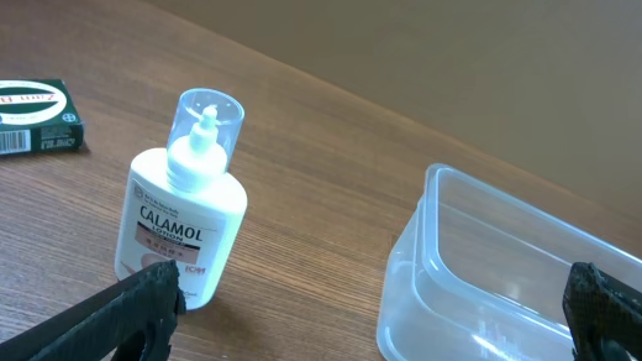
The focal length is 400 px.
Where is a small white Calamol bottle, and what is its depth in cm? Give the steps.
Position in the image: (185, 200)
Opposite edges: (130, 175), (243, 213)
Apparent size = √((243 − 130)² + (213 − 175)²) = 119 px
True size ≈ 5.8 cm
Depth = focal length × true size / apparent size = 400 × 5.8 / 119 = 19.5 cm
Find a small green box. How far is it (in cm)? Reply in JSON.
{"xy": [30, 120], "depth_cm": 27.7}
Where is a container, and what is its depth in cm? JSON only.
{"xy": [485, 252], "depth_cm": 36.6}
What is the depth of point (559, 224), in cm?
34.5
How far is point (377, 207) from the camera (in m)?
0.414
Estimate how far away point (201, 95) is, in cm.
19.4
